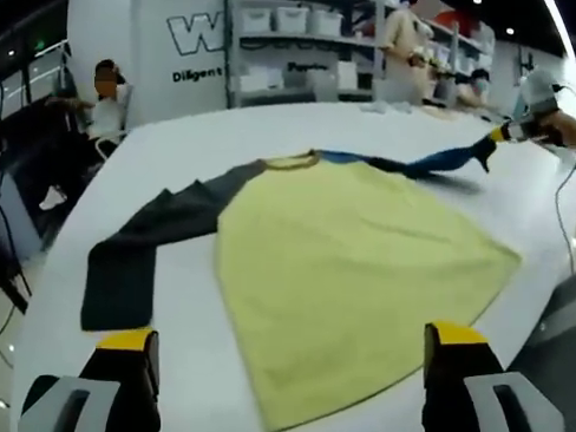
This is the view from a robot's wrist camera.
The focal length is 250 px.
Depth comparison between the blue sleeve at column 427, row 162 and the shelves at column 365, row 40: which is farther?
the shelves
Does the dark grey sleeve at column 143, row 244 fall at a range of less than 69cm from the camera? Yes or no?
yes
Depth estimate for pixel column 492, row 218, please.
33.1cm
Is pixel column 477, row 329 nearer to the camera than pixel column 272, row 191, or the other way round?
pixel column 477, row 329
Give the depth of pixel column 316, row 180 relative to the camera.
42.2cm
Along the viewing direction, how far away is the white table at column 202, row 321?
20.3cm
